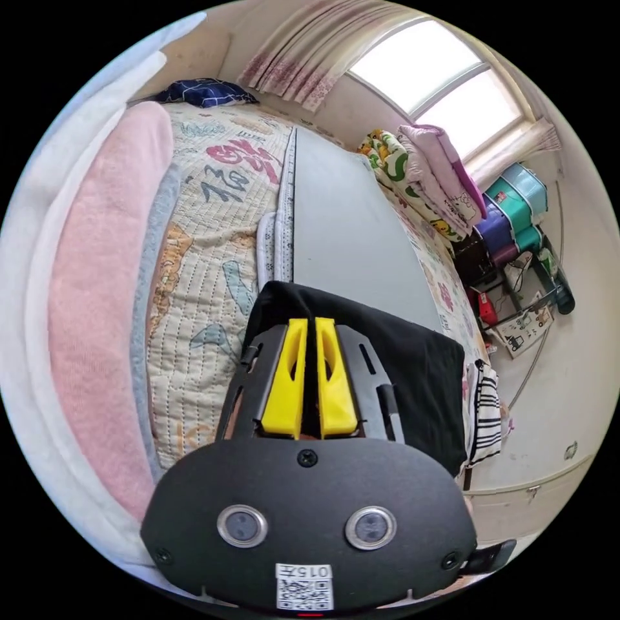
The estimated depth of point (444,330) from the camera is 21.5 in.
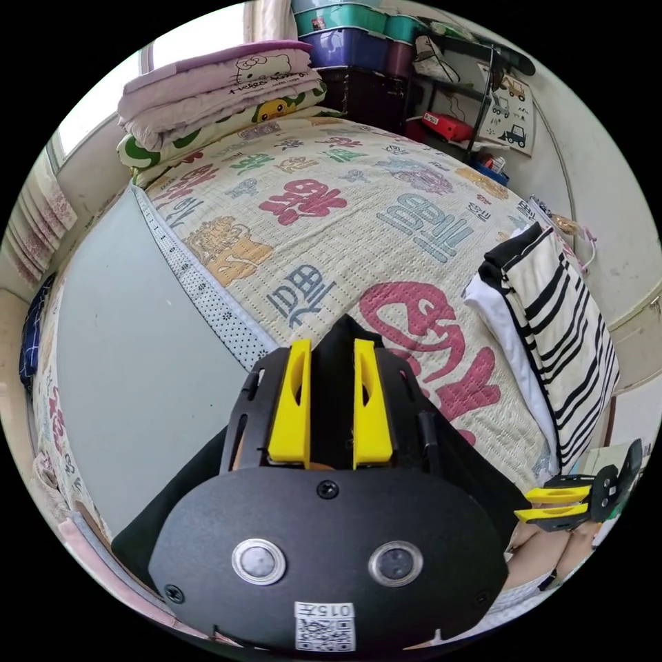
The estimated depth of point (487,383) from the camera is 8.2 in.
